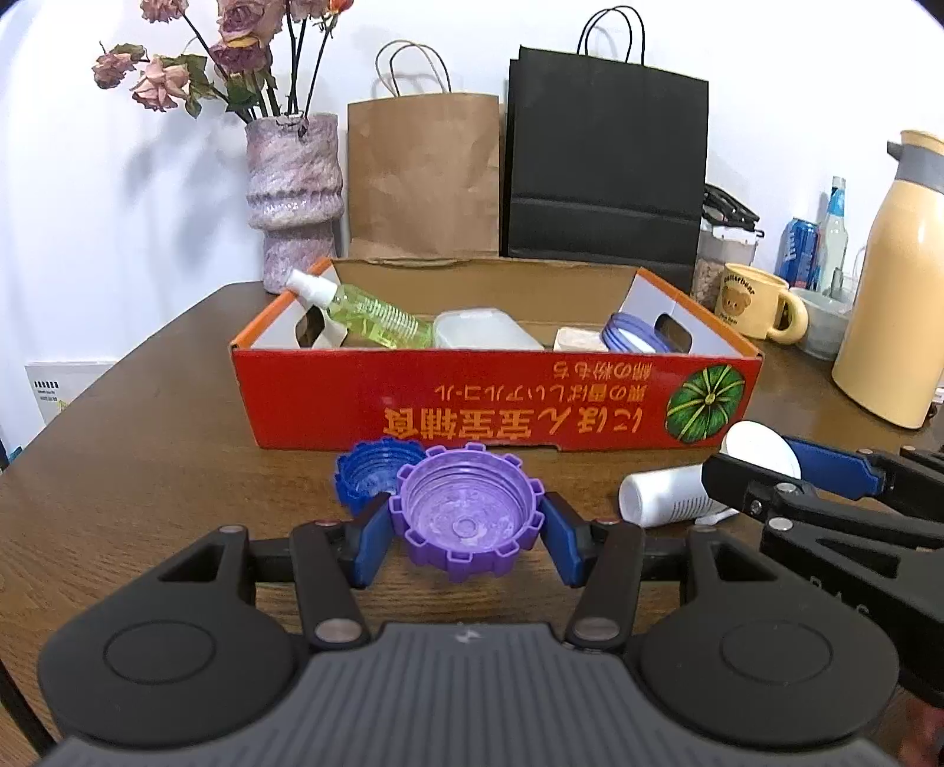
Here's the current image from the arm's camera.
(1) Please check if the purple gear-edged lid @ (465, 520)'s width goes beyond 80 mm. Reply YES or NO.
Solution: NO
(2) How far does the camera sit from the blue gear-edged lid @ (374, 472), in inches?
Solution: 8.9 in
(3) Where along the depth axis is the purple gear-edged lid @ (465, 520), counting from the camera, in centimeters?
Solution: 14.9 cm
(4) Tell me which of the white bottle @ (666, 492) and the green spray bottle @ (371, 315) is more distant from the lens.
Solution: The green spray bottle
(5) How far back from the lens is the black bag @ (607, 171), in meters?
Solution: 0.473 m
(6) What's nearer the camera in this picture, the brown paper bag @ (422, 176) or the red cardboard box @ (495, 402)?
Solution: The red cardboard box
